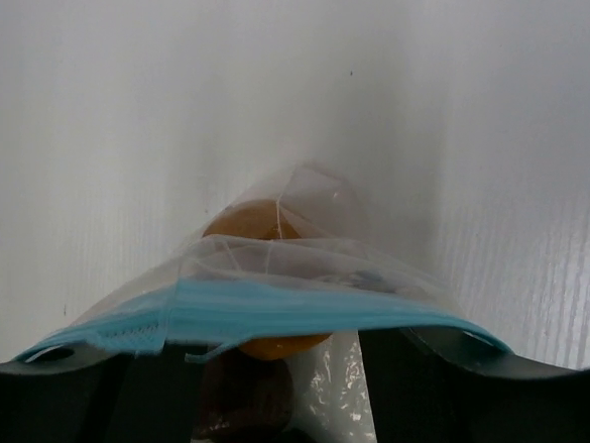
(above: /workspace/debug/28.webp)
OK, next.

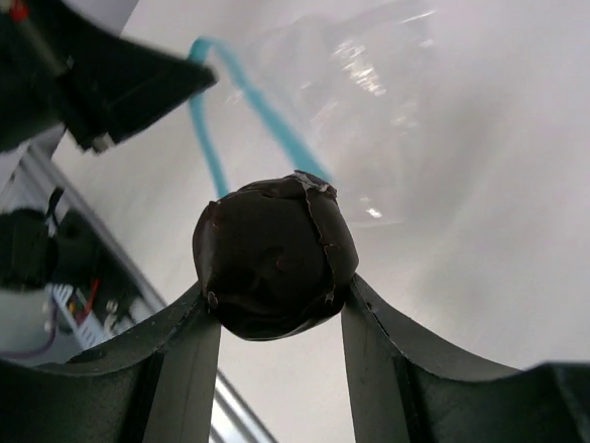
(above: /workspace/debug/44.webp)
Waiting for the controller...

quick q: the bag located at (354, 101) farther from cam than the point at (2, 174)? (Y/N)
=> N
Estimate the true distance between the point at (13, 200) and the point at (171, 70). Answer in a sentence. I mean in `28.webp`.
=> The direct distance between the point at (13, 200) and the point at (171, 70) works out to 14.9 centimetres.
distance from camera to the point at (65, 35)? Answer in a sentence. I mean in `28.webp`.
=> The point at (65, 35) sits 23.7 centimetres from the camera.
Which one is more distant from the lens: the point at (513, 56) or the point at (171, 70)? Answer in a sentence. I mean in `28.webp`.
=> Between the point at (513, 56) and the point at (171, 70), the greater distance from the camera belongs to the point at (171, 70).
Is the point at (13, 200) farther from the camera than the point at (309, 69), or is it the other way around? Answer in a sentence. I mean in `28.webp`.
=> In terms of distance to the camera, between the point at (13, 200) and the point at (309, 69) the larger belongs to the point at (13, 200).
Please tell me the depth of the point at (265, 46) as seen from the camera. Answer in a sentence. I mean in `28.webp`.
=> From the lens, the point at (265, 46) is about 18.9 centimetres away.
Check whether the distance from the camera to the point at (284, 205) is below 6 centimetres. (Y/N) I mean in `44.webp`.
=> N
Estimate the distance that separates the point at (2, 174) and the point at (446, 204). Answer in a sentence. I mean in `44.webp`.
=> The straight-line distance between the point at (2, 174) and the point at (446, 204) is 73.8 centimetres.
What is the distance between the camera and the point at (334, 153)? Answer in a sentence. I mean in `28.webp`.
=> The depth of the point at (334, 153) is 17.9 centimetres.
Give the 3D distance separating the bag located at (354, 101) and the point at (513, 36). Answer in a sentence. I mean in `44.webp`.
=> The bag located at (354, 101) and the point at (513, 36) are 14.2 centimetres apart.
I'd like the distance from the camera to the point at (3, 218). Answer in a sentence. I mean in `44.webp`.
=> Looking through the camera, the point at (3, 218) is about 41.5 centimetres away.
